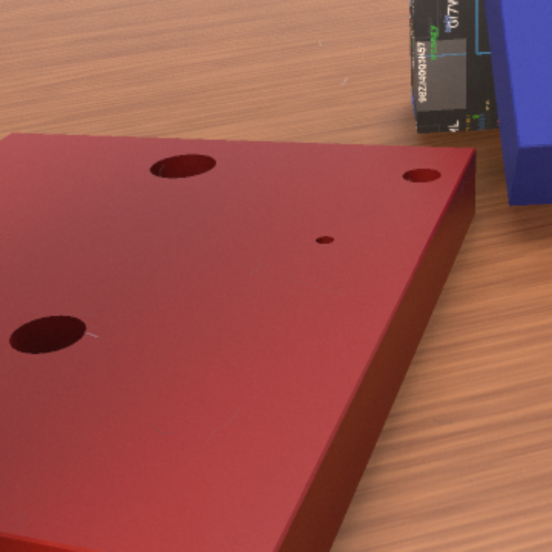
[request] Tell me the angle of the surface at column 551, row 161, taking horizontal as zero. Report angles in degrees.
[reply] 55 deg
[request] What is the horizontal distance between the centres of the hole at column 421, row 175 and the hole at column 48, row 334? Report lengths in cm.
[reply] 11 centimeters
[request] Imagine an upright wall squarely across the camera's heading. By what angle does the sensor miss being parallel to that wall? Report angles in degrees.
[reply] 26 deg
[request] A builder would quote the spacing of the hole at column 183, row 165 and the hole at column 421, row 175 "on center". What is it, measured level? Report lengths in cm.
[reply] 7 centimeters
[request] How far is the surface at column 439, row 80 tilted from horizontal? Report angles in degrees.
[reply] 90 deg
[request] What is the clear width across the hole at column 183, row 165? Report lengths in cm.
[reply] 2 centimeters
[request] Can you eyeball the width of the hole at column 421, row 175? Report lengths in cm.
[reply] 1 centimeter
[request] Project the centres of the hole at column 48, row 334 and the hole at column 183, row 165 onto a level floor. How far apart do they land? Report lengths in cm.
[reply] 10 centimeters
